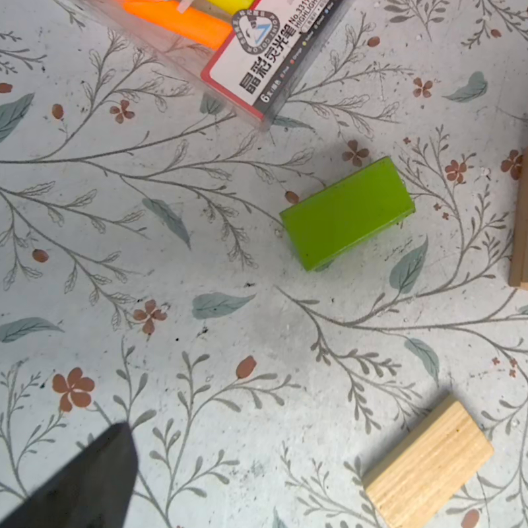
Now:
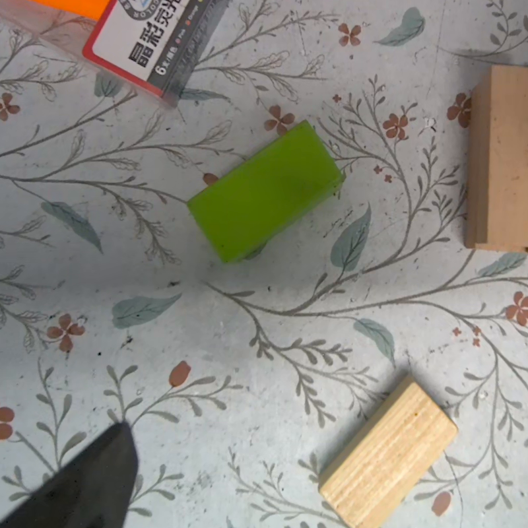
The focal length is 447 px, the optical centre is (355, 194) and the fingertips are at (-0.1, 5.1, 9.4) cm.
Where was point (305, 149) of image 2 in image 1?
[387, 181]
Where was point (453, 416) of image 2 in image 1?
[488, 438]
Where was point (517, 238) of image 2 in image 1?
out of view
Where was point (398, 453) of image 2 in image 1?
[439, 465]
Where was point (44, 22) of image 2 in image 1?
[165, 45]
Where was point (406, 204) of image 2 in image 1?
[460, 240]
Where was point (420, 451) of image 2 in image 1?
[458, 465]
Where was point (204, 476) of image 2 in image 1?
[258, 466]
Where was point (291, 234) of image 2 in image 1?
[356, 254]
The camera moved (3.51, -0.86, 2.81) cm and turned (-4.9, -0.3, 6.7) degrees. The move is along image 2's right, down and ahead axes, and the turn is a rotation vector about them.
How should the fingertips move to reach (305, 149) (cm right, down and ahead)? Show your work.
Same point in image 1: (387, 181)
Lens distortion: small
With the camera's turn undone = (387, 181) rotated by (4.9, 0.3, -6.7) degrees = (386, 139)
Shift in x = 386 - 305 = 81 px
Pixels from centre = 386 - 355 = 31 px
Depth = (focal length × move right - pixels from centre × move ahead) / shift = (447 × 3.51 - 31 × 2.81) / 81 = (1568.97 - 87.11) / 81 = 1481.86 / 81 = 18.3 cm
Right of the camera = (x - centre x) × depth / focal length = (305 - 355) × 18.3 / 447 = -2.0 cm
Down from the camera = (y - centre y) × depth / focal length = (149 - 194) × 18.3 / 447 = -1.8 cm
From the fingertips = (right, down, depth) - fingertips = (-2.0, -1.8, 18.3) - (-0.1, 5.1, 9.4) = (-1.9, -6.9, 8.9) cm
Between the fingers? no
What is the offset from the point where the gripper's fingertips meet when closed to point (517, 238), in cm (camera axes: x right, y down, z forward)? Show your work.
Same point in image 1: out of view, so can't triangulate
Depth ≈ 19.3 cm
Right of the camera = (x - centre x) × depth / focal length = (517 - 355) × 19.3 / 447 = 7.0 cm
Down from the camera = (y - centre y) × depth / focal length = (238 - 194) × 19.3 / 447 = 1.9 cm
From the fingertips = (right, down, depth) - fingertips = (7.0, 1.9, 19.3) - (-0.1, 5.1, 9.4) = (7.1, -3.2, 9.9) cm
Between the fingers? no
